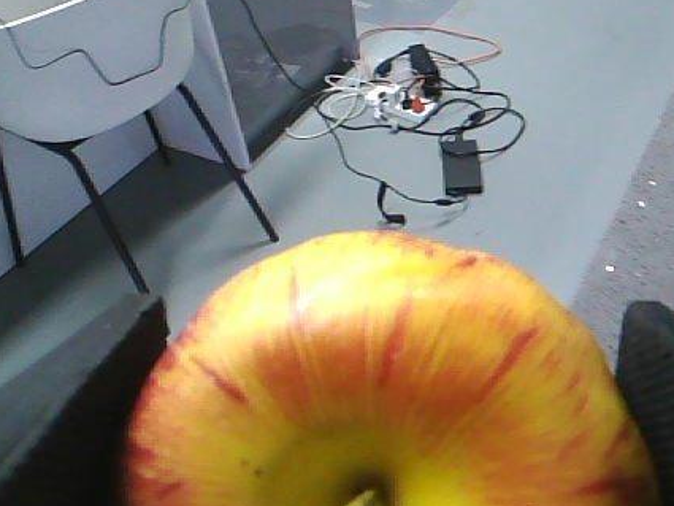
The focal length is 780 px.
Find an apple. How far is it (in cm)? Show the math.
Location: (379, 397)
Edge pixels: (140, 398), (620, 398)
Apparent span = 620 − 140 = 480 px
True span ≈ 5.9 cm
Distance from the camera = focal length × true span ÷ apparent span = 780 × 5.9 ÷ 480 = 9.6 cm
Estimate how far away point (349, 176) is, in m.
2.098
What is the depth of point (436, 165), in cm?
209.7
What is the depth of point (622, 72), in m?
2.373
